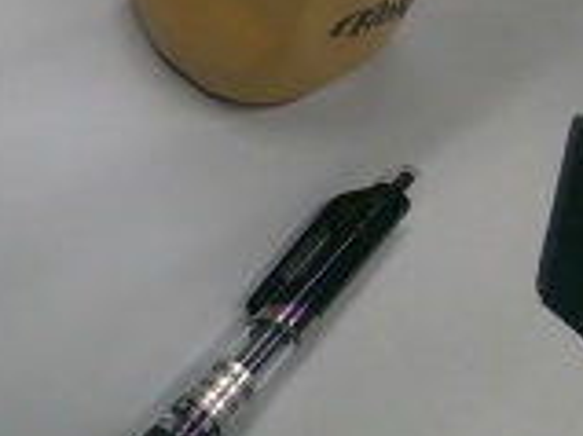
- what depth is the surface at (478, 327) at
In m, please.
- 0.206 m.
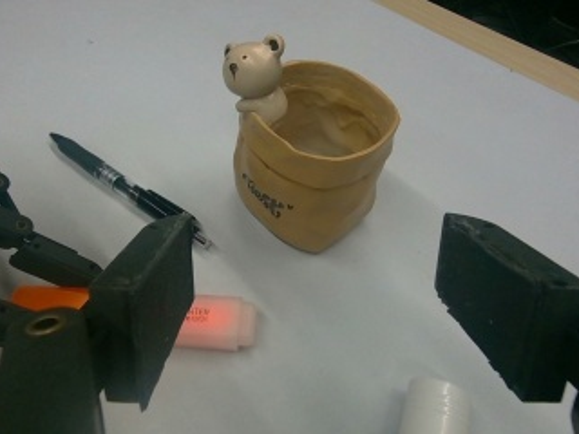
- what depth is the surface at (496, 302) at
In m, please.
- 0.079 m.
